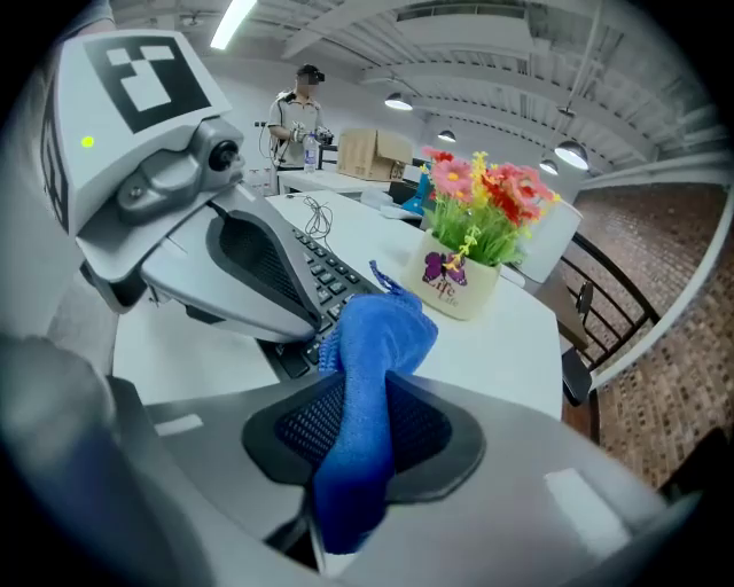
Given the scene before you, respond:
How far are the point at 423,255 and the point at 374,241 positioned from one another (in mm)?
143

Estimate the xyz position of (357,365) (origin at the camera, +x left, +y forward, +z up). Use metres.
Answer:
(0.007, 0.100, -0.046)

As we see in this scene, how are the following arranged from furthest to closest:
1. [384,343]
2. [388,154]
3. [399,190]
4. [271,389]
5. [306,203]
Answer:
[388,154]
[399,190]
[306,203]
[384,343]
[271,389]

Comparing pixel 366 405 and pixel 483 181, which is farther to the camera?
pixel 483 181

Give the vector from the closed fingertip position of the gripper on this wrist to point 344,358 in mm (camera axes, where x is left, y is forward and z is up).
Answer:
(8, -2, 9)

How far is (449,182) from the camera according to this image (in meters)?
0.116

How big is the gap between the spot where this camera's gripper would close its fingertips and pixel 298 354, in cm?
5.1

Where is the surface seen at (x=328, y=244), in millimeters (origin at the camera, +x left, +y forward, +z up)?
(69, 294, 77)

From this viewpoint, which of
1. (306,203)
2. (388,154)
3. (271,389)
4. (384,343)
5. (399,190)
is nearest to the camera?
(271,389)

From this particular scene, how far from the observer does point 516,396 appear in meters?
0.135

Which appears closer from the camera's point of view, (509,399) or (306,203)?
(509,399)

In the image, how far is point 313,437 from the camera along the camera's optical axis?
0.061 metres

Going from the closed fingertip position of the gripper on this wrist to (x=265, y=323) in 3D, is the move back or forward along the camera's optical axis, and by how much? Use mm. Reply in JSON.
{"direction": "back", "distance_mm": 25}

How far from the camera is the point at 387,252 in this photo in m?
0.305

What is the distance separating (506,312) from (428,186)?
317 mm

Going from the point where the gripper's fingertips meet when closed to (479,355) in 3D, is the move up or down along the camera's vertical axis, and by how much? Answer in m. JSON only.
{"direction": "down", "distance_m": 0.024}

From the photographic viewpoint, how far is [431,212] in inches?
9.14

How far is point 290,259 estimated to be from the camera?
0.109 metres

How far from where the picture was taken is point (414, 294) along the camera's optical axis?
0.744 feet

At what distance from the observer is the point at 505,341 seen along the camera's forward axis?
190mm

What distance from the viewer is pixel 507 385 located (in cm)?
14.4

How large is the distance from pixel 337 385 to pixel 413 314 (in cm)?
7.3

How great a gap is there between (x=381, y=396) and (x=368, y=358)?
2.4 cm

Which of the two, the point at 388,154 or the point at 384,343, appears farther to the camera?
the point at 388,154

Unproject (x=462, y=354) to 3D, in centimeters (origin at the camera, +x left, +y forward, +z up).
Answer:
(-10.4, 17.0, -7.3)

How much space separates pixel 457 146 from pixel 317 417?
5749mm

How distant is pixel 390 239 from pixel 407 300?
0.241 metres
